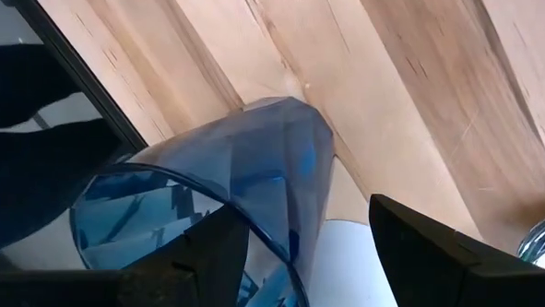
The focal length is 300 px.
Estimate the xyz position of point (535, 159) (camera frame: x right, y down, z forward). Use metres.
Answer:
(0.133, 0.003, 0.144)

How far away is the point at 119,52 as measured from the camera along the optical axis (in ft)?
0.68

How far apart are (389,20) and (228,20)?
0.287 ft

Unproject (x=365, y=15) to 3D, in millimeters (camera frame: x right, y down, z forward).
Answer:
(46, -68, 145)

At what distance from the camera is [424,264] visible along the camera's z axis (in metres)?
0.07

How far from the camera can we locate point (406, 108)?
0.514 ft

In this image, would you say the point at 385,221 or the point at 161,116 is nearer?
the point at 385,221

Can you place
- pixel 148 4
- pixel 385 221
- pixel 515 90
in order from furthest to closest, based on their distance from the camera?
pixel 148 4, pixel 515 90, pixel 385 221

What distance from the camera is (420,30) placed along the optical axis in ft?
0.46

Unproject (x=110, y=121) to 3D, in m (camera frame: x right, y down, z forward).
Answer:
(-0.128, -0.025, 0.239)

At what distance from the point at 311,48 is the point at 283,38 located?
0.054 feet

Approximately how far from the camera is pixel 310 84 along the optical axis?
0.17 metres

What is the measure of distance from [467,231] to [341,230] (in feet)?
0.25

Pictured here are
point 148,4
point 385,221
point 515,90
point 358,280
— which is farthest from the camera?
point 358,280

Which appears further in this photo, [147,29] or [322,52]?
[147,29]

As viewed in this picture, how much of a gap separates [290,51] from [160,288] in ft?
0.48

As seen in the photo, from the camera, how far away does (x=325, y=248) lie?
0.708 ft

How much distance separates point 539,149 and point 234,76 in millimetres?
168

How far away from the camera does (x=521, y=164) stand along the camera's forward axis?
14.7cm

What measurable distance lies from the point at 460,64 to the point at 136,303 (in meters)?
0.16

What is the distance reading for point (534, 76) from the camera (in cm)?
13.1

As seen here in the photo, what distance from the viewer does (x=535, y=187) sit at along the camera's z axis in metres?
0.15

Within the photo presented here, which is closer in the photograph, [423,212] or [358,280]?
[423,212]
